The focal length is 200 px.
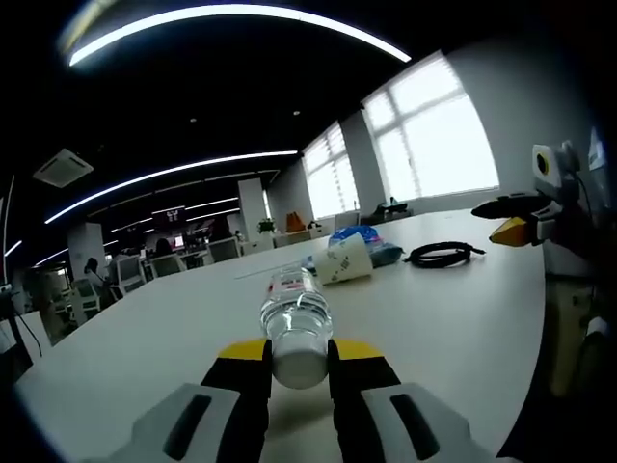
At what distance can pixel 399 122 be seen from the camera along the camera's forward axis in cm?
234.8

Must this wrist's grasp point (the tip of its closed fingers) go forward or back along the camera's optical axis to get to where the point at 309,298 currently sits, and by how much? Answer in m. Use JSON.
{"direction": "forward", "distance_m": 0.029}

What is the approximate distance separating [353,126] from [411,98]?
1.27 m

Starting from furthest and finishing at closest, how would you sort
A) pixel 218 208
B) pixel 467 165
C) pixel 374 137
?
pixel 218 208 → pixel 374 137 → pixel 467 165

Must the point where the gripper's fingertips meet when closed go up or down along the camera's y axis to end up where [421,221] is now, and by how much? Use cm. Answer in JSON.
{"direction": "up", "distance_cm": 16.7}

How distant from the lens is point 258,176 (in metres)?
5.38

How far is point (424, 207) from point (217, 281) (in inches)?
105.29

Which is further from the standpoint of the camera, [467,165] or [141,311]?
[467,165]

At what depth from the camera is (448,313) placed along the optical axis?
6.45 inches

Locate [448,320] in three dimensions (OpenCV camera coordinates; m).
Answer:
(0.137, 0.076, 0.153)

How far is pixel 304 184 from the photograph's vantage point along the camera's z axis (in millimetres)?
5077

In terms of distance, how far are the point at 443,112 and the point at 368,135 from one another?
1388 millimetres

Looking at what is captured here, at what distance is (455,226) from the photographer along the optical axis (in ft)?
2.10

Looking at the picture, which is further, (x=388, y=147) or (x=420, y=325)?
(x=388, y=147)

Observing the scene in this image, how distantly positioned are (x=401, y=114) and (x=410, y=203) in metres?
1.32

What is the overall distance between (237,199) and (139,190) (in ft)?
9.19

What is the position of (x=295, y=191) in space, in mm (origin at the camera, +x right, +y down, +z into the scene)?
(-334, -1370, 5370)

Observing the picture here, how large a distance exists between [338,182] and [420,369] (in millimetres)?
4149

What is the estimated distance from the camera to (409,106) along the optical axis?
82.25 inches

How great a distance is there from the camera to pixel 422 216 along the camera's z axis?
1.24 meters

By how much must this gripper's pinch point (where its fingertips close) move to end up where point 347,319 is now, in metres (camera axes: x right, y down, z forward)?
(0.047, 0.037, 0.091)

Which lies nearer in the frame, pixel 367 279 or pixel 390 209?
pixel 367 279

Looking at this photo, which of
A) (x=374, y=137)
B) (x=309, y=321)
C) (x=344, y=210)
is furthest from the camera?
(x=344, y=210)

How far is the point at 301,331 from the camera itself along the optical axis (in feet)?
0.38

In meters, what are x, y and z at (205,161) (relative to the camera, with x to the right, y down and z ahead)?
(-2.033, -1.609, 3.467)

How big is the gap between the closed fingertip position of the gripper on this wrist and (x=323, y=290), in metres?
0.20

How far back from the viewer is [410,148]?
2350mm
